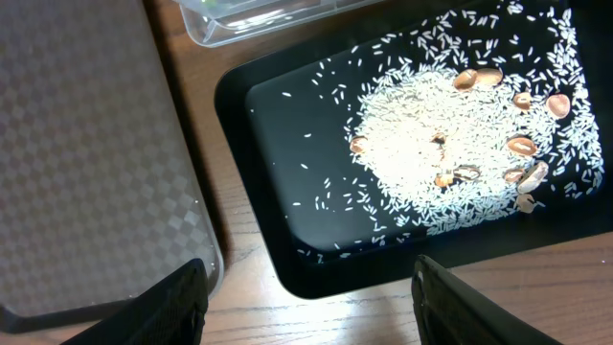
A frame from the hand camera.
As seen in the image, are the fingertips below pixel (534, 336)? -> no
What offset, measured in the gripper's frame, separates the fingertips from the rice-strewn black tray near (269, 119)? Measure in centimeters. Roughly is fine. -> left: 3 cm, then up: 0 cm, then forward: 18 cm
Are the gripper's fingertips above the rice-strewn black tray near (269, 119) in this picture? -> no
